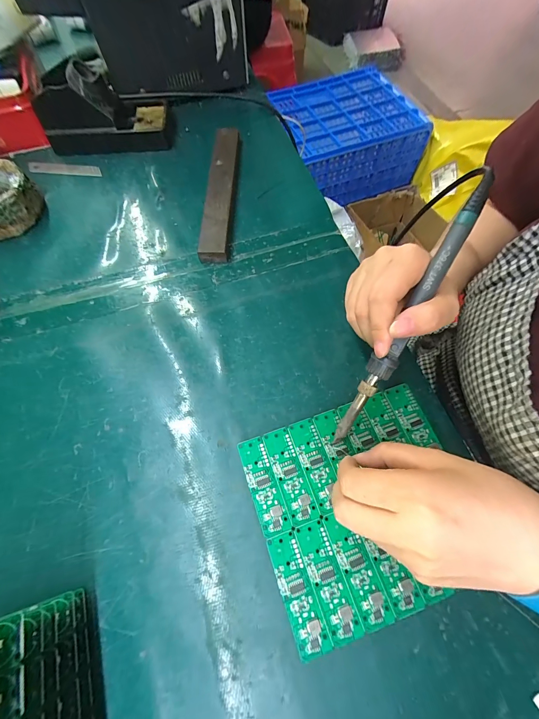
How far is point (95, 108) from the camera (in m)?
0.340
